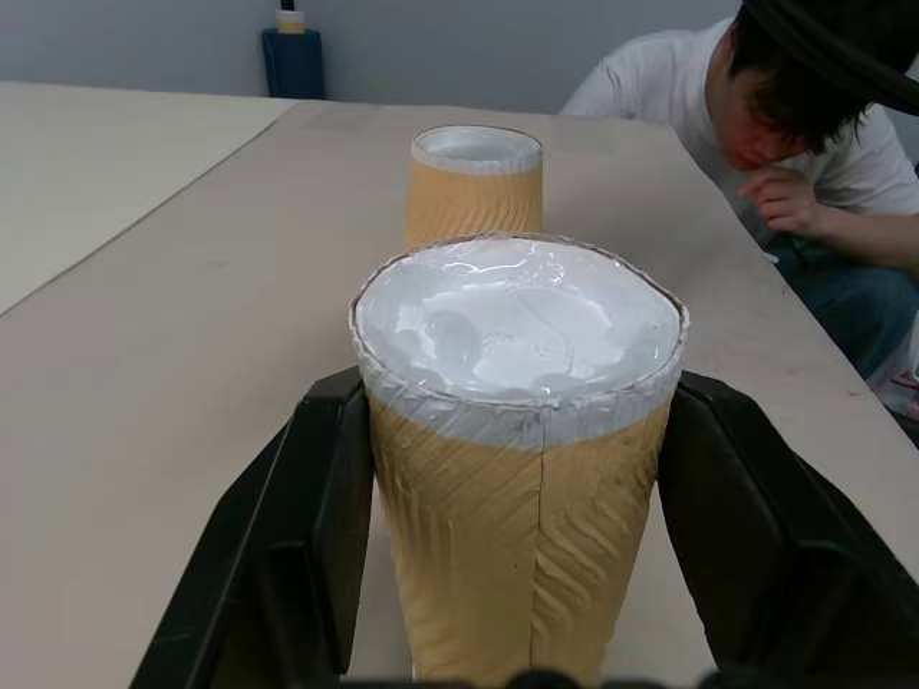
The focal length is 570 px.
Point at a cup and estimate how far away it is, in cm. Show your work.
Position in the image: (521, 355)
Opposite edges: (375, 460), (656, 460)
Size in the image = 656 - 375 = 281 px
True size: about 4.2 cm
Depth = focal length * true size / size in the image = 570 * 4.2 / 281 = 8.5 cm
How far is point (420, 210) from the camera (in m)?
0.221
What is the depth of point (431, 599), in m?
0.089
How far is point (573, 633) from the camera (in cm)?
8.8
